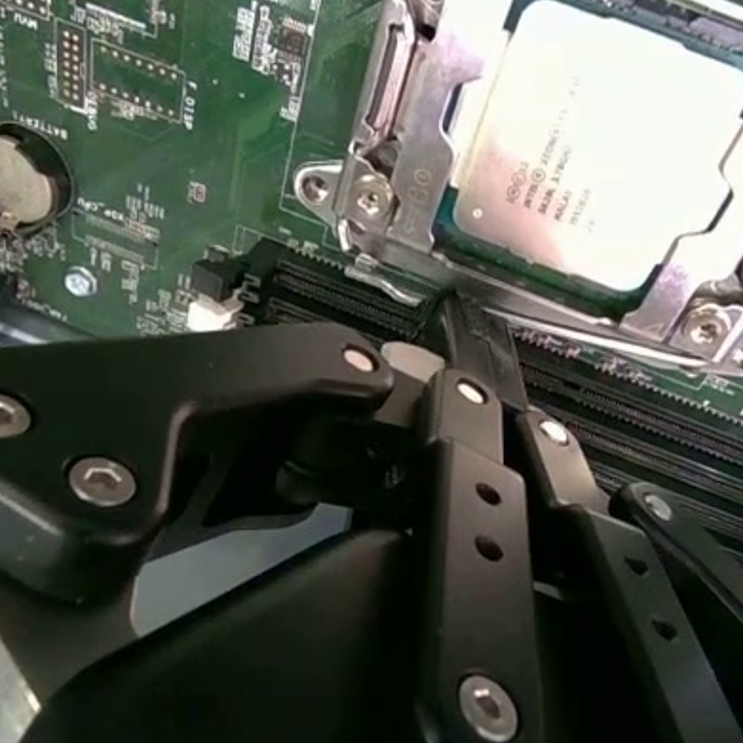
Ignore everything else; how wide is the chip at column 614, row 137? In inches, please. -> 1.7 inches
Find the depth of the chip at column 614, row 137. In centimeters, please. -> 12.7 centimeters
